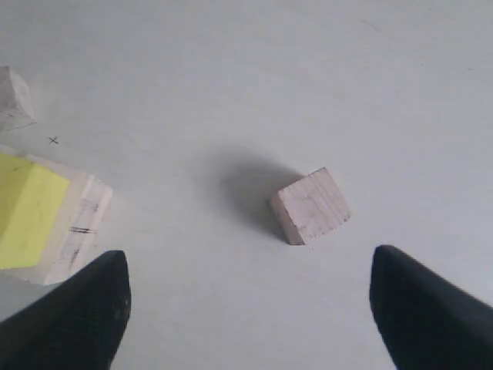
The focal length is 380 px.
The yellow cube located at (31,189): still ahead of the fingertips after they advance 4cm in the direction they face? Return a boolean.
true
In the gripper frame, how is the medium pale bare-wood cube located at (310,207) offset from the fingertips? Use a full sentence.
In gripper coordinates, the offset from the fingertips to the medium pale bare-wood cube located at (310,207) is 5.5cm right, 6.7cm down and 18.4cm forward.
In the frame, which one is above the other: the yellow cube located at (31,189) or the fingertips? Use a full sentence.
In the frame, the yellow cube located at (31,189) is above the fingertips.
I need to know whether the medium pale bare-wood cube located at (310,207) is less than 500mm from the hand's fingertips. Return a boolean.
true
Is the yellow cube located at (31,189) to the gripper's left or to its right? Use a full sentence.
To reach the yellow cube located at (31,189), the hand has to go left.
